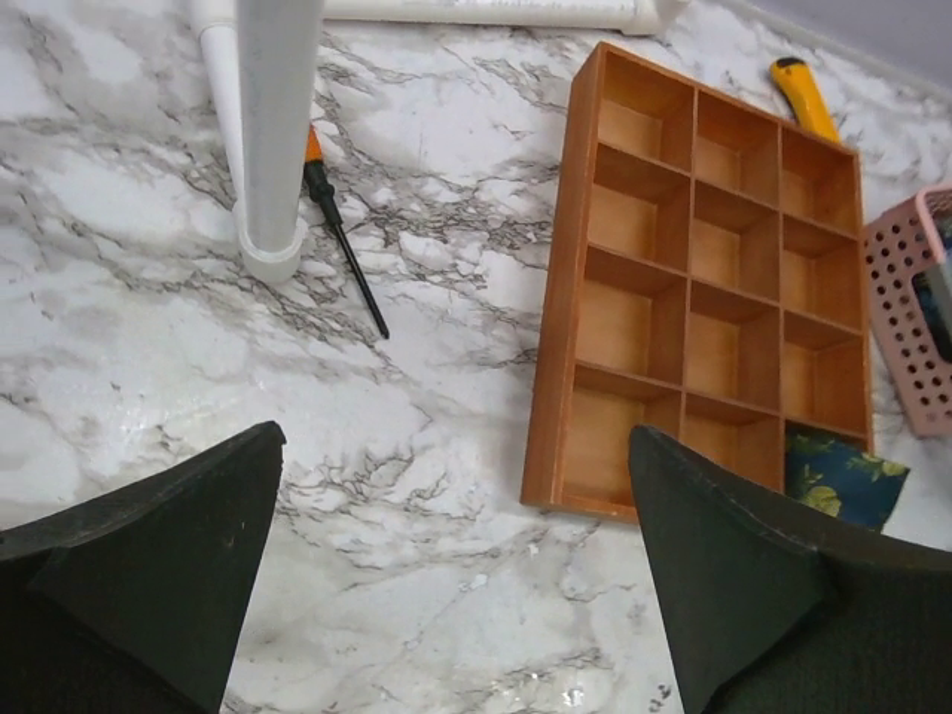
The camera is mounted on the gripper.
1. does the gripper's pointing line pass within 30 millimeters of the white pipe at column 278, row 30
No.
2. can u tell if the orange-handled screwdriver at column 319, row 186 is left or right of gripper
Left.
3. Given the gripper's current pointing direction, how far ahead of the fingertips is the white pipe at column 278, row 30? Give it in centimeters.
10.6 centimeters.
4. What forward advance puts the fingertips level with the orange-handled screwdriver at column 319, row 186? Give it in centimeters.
24.7 centimeters.
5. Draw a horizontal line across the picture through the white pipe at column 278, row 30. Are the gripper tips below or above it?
Below.
